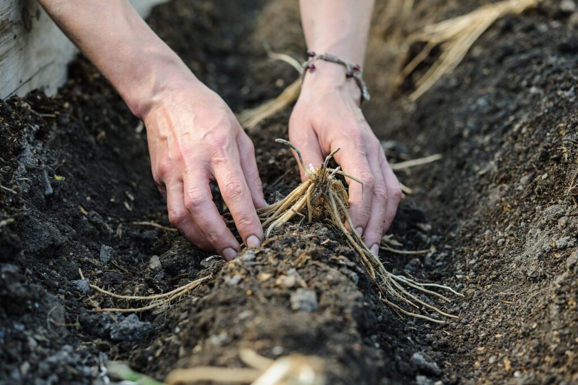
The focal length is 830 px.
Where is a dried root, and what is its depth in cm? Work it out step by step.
Position in the image: (337, 213)
Opposite edges: (276, 141), (442, 321)
Size in the image = √((442 - 276)² + (321 - 141)²) = 245 px
Real size ≈ 19.7 cm
Depth = focal length · real size / size in the image = 830 · 19.7 / 245 = 66.7 cm
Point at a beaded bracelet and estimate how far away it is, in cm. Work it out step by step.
Position in the image: (347, 66)
Opposite edges: (307, 54), (368, 92)
Size in the image = √((368 - 307)² + (92 - 54)²) = 72 px
Real size ≈ 7.0 cm
Depth = focal length · real size / size in the image = 830 · 7.0 / 72 = 80.7 cm
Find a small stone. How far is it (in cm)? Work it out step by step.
Position in the image: (131, 330)
Opposite edges: (110, 332), (153, 327)
Size in the image = √((153 - 110)² + (332 - 327)²) = 43 px
Real size ≈ 3.2 cm
Depth = focal length · real size / size in the image = 830 · 3.2 / 43 = 61.8 cm
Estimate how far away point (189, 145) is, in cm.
66.6
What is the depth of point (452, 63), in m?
1.052
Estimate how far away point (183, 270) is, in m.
0.666
